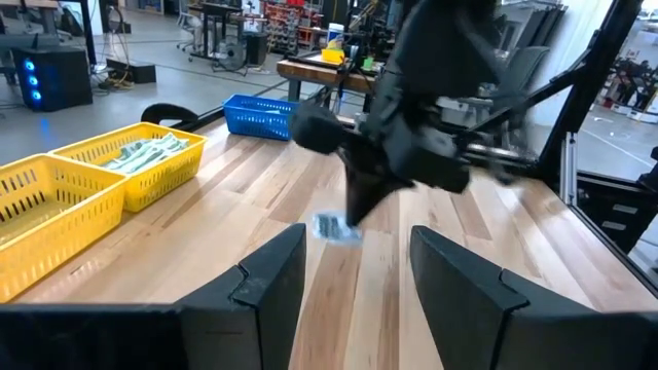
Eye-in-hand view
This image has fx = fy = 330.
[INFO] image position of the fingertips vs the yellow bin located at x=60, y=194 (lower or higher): Lower
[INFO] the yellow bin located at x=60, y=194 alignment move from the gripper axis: Left by 32 centimetres; down by 8 centimetres
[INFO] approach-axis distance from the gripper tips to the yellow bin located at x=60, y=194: 25 centimetres
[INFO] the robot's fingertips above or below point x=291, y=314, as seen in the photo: Above
